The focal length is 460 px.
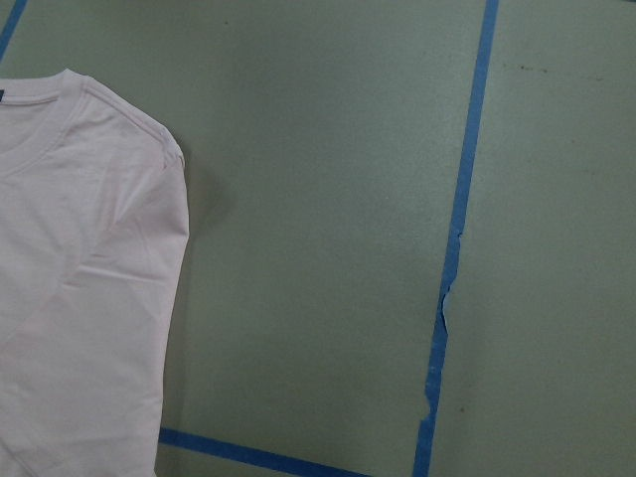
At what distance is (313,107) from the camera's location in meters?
0.367

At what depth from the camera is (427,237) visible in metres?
0.337

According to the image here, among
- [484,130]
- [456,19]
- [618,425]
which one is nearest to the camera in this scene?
[618,425]

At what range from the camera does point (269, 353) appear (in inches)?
12.61

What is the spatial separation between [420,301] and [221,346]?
0.144m

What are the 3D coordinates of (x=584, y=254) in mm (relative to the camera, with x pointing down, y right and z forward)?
(13, 190, 328)

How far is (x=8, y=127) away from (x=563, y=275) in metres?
0.445

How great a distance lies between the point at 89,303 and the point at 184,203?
9.9 cm

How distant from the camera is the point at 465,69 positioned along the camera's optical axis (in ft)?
1.214

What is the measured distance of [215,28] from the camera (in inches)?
15.33

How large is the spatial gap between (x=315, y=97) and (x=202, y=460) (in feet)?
0.912

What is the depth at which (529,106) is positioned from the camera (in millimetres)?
359

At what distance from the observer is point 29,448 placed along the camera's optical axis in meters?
0.309

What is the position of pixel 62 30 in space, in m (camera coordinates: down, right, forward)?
(-0.178, -0.222, 0.395)

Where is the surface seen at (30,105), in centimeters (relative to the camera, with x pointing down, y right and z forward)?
(-10.8, -23.8, 37.7)

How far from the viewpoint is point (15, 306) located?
335 millimetres

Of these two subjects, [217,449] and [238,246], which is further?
[238,246]

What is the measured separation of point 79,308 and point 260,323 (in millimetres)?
133

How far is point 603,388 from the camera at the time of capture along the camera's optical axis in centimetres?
30.6

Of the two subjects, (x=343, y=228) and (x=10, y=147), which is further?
(x=10, y=147)

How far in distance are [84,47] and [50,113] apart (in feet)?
0.216

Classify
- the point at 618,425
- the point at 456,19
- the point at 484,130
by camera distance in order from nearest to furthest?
the point at 618,425, the point at 484,130, the point at 456,19

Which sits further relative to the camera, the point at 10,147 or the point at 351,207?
the point at 10,147
